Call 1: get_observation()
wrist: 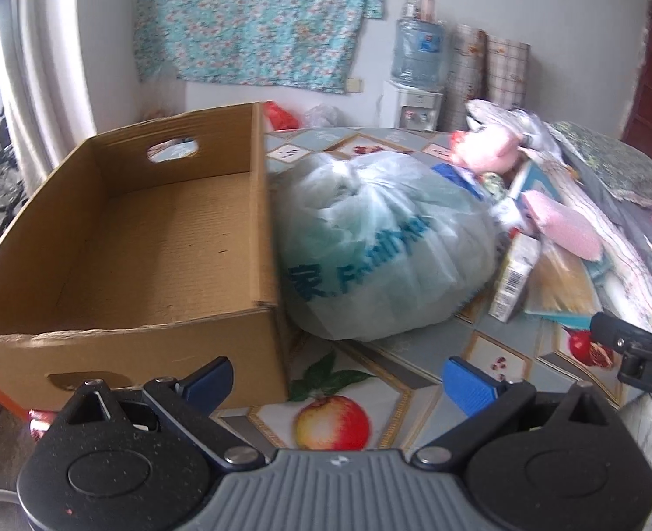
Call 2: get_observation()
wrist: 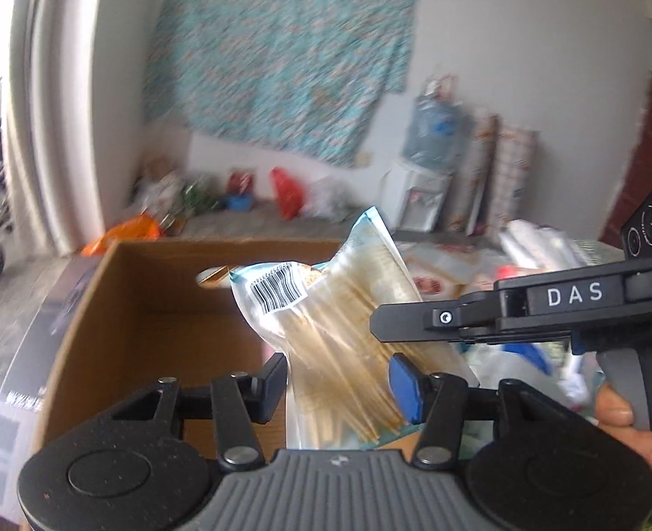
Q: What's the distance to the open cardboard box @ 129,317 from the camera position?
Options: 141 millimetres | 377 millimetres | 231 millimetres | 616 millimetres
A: 377 millimetres
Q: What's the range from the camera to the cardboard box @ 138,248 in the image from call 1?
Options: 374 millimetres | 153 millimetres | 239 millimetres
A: 374 millimetres
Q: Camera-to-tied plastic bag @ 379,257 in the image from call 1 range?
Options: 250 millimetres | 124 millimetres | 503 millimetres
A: 250 millimetres
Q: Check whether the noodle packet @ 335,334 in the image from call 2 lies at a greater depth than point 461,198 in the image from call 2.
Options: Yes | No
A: No
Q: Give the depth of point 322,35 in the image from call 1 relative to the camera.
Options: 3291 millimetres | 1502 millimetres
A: 1502 millimetres
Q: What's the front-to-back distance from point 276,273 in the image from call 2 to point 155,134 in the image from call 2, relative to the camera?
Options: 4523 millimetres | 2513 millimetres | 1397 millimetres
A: 1397 millimetres
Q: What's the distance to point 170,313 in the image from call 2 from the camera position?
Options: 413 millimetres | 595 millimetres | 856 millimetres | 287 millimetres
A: 413 millimetres
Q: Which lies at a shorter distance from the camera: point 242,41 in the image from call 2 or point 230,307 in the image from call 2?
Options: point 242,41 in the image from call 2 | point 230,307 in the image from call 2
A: point 230,307 in the image from call 2
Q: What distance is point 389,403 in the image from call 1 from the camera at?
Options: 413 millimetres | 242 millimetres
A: 242 millimetres
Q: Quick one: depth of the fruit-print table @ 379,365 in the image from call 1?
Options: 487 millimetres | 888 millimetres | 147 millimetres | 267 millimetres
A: 267 millimetres
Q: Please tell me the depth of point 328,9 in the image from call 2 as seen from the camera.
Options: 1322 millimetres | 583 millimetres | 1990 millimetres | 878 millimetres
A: 1322 millimetres
